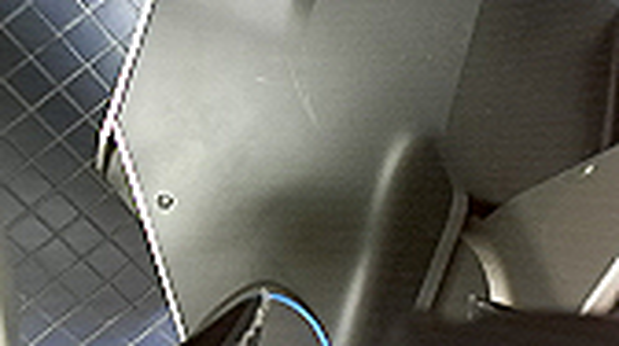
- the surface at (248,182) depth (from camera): 22 centimetres
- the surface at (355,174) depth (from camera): 24 centimetres
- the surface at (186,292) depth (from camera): 22 centimetres
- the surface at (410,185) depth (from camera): 23 centimetres
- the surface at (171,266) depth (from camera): 22 centimetres
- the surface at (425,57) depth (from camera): 25 centimetres
